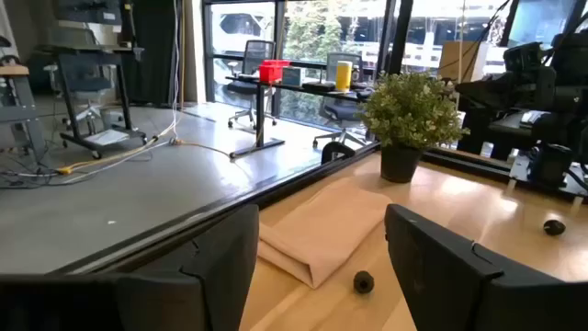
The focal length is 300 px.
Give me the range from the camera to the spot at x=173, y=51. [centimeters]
383.8cm, roughly.
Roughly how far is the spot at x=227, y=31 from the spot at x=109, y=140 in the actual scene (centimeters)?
About 241.3cm.
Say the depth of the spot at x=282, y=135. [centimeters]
Approximately 364.3cm.
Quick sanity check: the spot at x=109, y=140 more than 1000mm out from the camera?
yes
